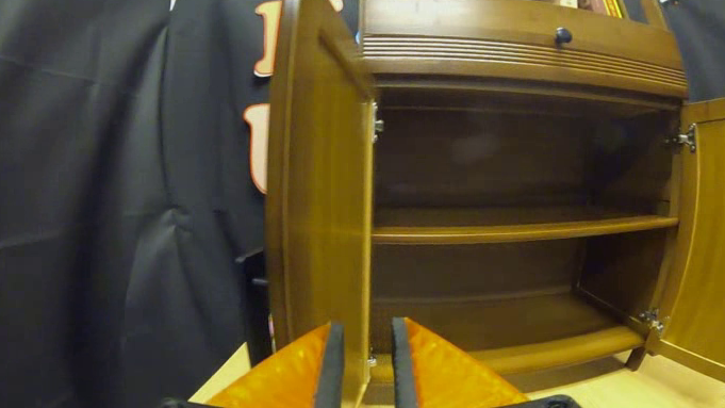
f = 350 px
Query: In this photo, does the surface at 182,125 lie less than 170 cm from the point the shot was taken from?
Result: yep
Query: Measured from the camera, is the surface at 541,354 farther than the dark knob at 562,36?
Result: yep
Query: Estimate the camera's range to the wooden shoe cabinet at 525,56. In cm, please.
Result: 39.5
Query: The surface at 379,75 is how far from the camera (cm)?
Result: 41.6
Query: I'd like to know which is nearer the camera: the surface at 152,239 or the surface at 92,216.
Result: surface at 92,216
Query: Guess how far the surface at 552,190 is from the lens. In cm, please.
Result: 76.2
Query: How far does the camera sit from the surface at 212,145 (cm)?
Result: 99.9
